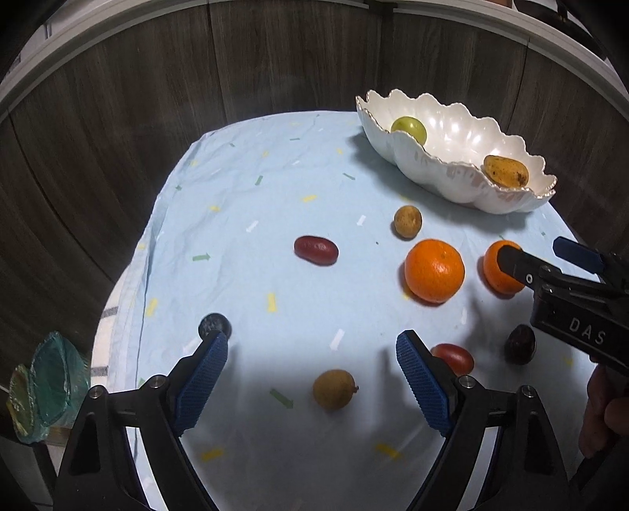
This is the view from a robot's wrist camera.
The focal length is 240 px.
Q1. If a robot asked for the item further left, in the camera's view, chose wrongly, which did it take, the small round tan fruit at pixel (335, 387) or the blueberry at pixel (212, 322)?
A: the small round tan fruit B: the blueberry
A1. A: the small round tan fruit

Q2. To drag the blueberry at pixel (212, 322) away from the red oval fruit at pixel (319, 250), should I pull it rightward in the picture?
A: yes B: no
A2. B: no

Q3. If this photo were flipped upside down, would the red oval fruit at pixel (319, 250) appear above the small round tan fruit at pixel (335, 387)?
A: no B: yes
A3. A: no

